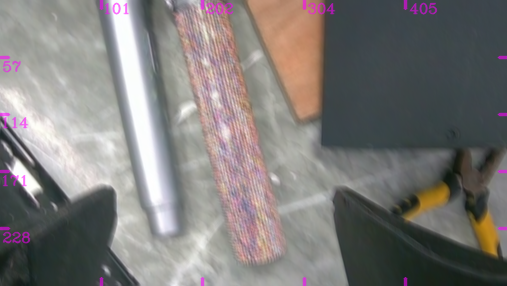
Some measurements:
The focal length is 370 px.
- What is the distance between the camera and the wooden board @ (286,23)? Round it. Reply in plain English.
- Approximately 0.29m.
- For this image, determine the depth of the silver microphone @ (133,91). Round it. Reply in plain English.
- The depth is 0.25m.
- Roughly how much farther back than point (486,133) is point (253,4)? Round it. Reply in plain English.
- Looks like 0.12m.
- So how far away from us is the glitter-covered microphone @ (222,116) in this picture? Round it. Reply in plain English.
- That's 0.25m.
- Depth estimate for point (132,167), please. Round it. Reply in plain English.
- Roughly 0.26m from the viewpoint.
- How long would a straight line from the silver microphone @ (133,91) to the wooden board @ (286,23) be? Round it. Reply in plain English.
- About 0.13m apart.
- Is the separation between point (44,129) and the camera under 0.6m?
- Yes
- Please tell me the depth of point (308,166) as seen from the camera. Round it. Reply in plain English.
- Roughly 0.30m.
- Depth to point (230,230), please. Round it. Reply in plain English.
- Close to 0.26m.
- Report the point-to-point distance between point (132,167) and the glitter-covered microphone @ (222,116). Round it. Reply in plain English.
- Just about 0.07m.
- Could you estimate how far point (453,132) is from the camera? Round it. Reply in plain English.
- 0.18m or so.
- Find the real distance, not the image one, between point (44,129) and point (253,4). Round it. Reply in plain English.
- I get 0.19m.
